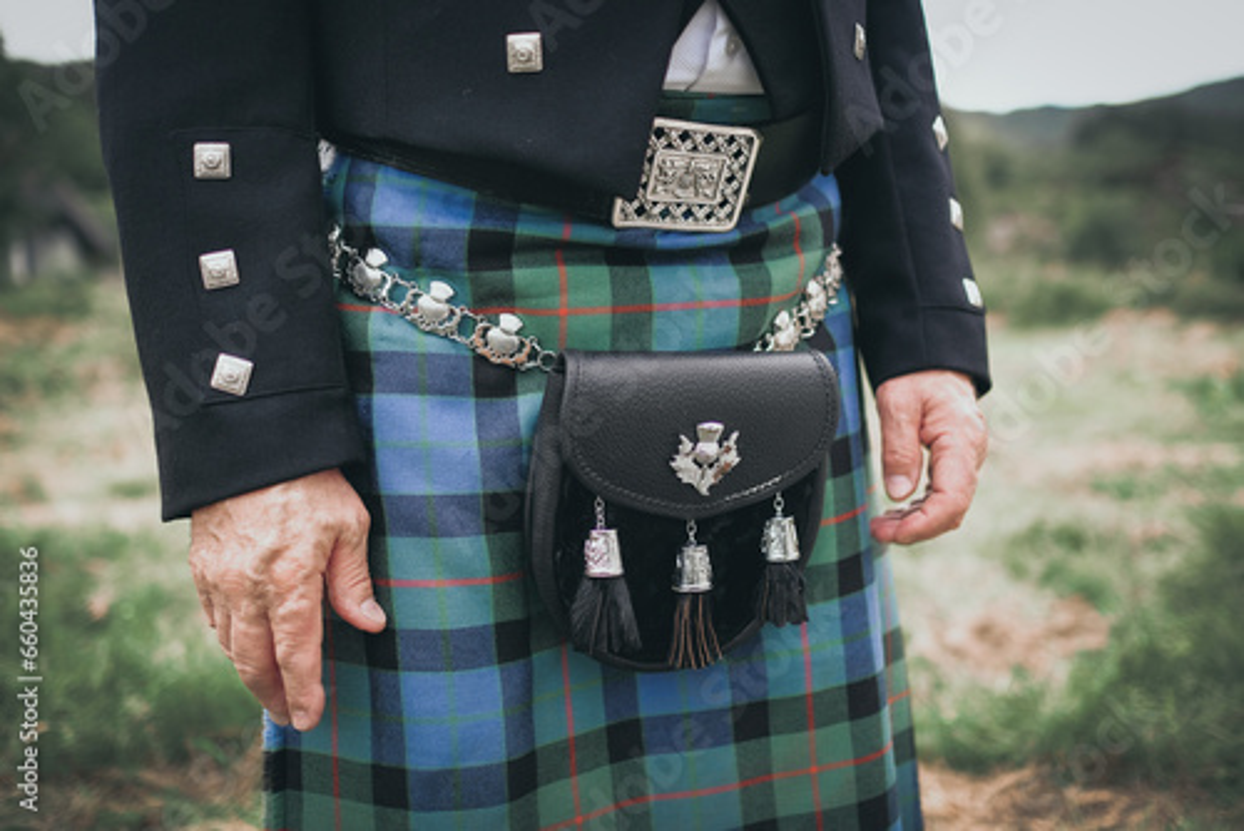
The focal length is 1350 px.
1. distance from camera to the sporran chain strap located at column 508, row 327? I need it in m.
0.91 m.
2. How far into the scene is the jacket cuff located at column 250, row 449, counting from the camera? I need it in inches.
34 in.
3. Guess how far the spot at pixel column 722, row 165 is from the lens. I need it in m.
0.94 m.
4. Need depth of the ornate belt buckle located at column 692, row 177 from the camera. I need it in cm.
94 cm.
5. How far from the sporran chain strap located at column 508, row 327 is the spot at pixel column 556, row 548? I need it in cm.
15 cm.
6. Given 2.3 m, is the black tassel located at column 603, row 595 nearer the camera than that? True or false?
True.
